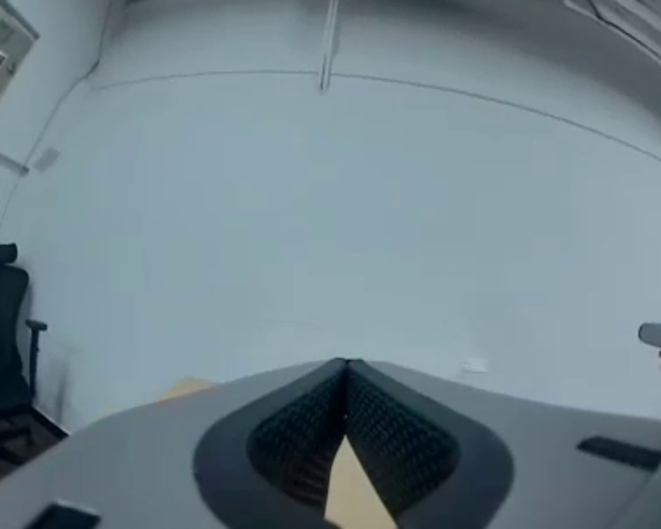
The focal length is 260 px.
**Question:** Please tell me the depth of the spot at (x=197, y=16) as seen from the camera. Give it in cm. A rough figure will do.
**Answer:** Somewhere near 118 cm.

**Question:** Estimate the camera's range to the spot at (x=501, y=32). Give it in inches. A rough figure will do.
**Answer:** Somewhere near 43 in.

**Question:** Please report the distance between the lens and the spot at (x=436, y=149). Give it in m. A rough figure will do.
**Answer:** I'd estimate 1.02 m.

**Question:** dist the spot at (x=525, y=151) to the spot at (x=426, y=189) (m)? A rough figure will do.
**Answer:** Straight line: 0.59 m.

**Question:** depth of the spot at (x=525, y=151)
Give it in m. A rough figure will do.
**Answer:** Roughly 1.01 m from the viewpoint.

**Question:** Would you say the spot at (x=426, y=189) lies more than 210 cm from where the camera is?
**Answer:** no

